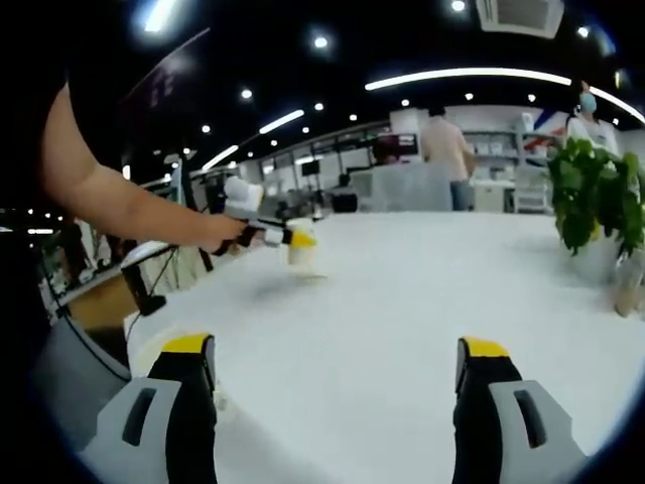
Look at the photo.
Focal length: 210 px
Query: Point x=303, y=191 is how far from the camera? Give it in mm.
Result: 5819 millimetres
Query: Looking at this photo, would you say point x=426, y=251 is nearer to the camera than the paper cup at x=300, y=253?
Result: no
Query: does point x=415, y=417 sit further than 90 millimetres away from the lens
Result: yes
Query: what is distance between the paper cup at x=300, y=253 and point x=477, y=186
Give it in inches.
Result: 102.4 inches
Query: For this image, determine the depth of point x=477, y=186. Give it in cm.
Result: 210.8 centimetres
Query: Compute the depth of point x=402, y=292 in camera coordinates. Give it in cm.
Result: 37.2 centimetres
